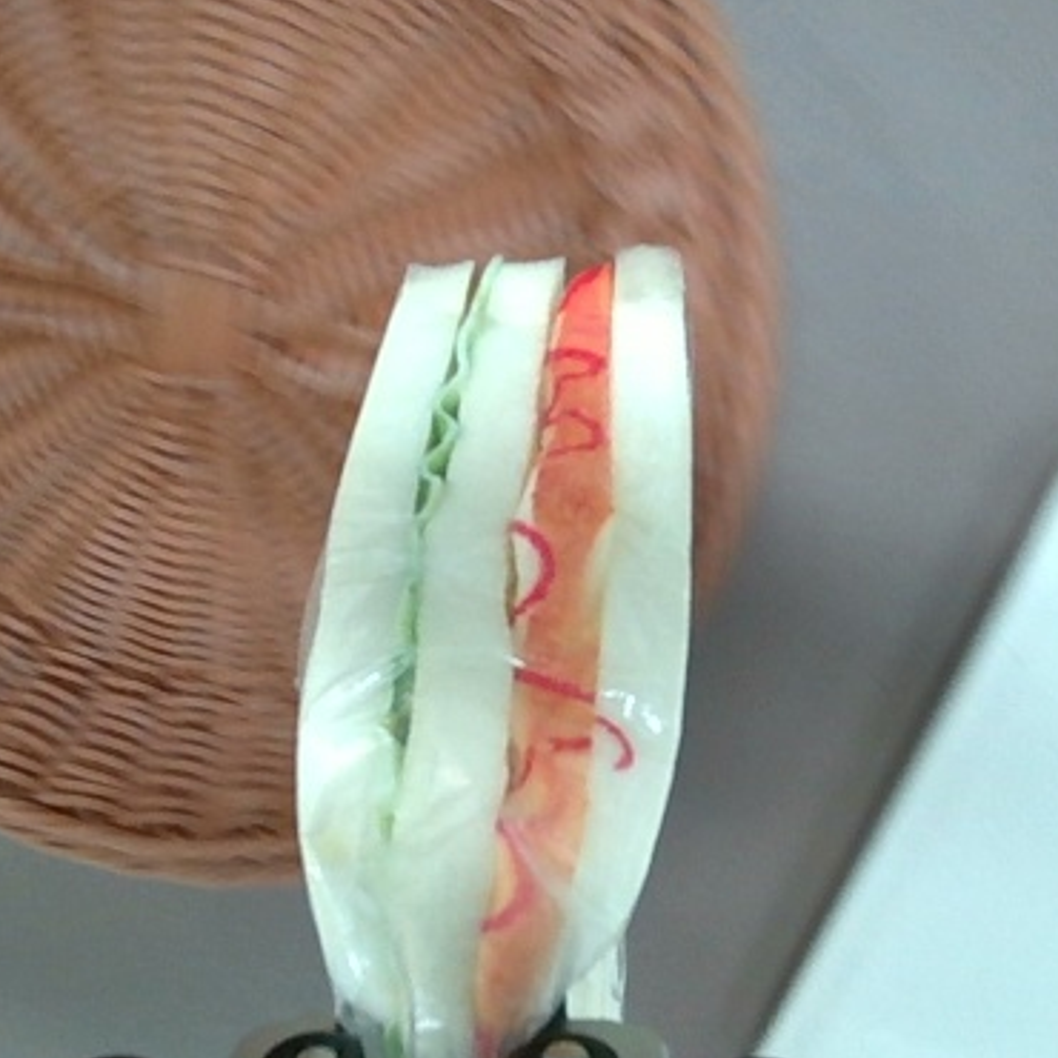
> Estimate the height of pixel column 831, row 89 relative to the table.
0.0 cm
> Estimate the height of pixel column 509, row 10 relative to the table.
1.7 cm
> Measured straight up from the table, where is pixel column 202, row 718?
1.7 cm
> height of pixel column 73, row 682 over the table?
1.8 cm
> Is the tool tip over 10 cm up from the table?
yes
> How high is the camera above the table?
31.1 cm
